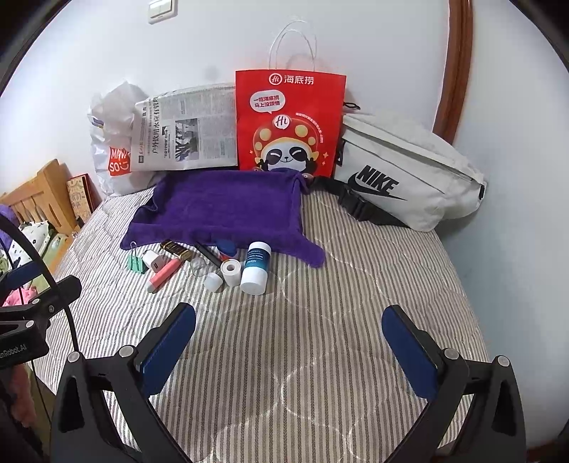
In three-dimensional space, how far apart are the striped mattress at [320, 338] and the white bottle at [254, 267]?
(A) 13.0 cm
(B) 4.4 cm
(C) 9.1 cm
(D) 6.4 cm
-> (A) 13.0 cm
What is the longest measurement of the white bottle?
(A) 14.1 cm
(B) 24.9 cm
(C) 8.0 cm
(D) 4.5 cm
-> (C) 8.0 cm
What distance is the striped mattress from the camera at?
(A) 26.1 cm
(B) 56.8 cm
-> (A) 26.1 cm
